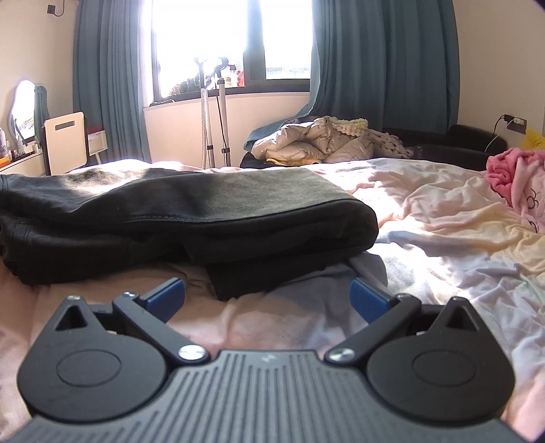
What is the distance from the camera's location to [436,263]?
0.28 m

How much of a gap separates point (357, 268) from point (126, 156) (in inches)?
76.73

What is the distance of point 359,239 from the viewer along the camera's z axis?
0.27 meters

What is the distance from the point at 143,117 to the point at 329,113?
1344 mm

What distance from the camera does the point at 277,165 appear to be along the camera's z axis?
1.25m

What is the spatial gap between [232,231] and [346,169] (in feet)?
1.41

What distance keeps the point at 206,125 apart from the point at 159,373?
1500 mm

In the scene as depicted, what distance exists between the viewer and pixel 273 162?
1.25 m

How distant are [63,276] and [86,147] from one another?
143.3 cm

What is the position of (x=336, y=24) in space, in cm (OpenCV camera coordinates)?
(45.2, -126.0, 123.5)

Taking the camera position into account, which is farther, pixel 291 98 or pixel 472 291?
pixel 291 98

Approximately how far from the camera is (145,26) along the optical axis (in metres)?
1.38

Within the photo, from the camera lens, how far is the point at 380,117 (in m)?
1.48

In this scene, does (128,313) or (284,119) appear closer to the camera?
(128,313)

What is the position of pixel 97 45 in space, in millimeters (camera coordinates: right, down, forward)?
(-1347, -1385, 1324)

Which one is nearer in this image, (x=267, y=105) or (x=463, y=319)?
(x=463, y=319)

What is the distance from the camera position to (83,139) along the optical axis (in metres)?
1.20

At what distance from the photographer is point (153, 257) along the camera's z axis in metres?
0.28

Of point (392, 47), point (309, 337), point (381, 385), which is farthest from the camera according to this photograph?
point (392, 47)

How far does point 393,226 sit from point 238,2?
2.02 meters

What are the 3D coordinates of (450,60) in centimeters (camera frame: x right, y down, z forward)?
(137.3, -118.8, 123.3)

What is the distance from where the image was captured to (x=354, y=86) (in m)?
1.43

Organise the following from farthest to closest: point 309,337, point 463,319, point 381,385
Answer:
point 309,337
point 463,319
point 381,385
